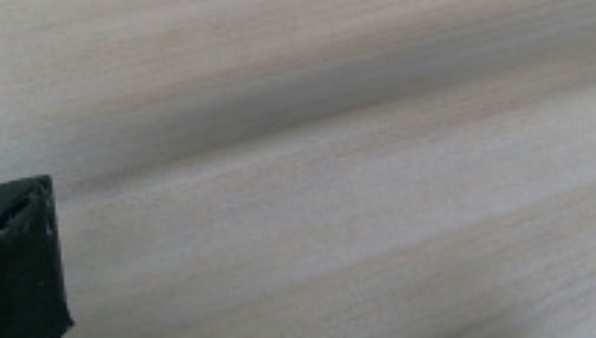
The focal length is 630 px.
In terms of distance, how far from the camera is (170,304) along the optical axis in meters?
0.116

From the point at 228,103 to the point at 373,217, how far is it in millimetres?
37

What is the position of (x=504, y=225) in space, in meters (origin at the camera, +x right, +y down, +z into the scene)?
(0.042, 0.011, 0.126)

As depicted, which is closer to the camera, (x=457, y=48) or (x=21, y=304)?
(x=21, y=304)

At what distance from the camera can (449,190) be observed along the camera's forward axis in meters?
0.127

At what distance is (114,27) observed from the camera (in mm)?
131

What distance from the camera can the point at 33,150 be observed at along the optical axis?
0.401ft

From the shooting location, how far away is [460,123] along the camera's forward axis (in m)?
0.132

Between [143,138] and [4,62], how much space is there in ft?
0.106

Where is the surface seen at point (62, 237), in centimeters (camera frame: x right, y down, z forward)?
(-4.4, 1.3, 11.8)

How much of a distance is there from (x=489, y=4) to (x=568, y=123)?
0.104ft

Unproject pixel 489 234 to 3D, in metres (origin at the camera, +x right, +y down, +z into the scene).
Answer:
(0.038, 0.013, 0.125)

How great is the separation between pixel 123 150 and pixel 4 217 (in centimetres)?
4.6

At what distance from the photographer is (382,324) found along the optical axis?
11.8cm

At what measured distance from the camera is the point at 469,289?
122 mm

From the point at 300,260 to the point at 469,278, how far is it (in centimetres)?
3.3

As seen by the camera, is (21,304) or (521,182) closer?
(21,304)

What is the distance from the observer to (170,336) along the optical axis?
115mm

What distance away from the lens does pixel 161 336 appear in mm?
114

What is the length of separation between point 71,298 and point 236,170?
38mm

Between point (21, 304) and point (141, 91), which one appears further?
point (141, 91)
